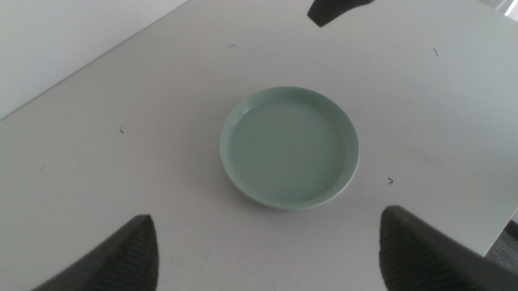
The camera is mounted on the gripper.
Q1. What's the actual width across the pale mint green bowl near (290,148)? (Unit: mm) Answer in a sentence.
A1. In reality, the pale mint green bowl near (290,148) is 185 millimetres wide.

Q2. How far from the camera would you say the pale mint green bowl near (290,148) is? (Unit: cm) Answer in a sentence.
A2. The pale mint green bowl near (290,148) appears at a camera distance of 52.5 centimetres.

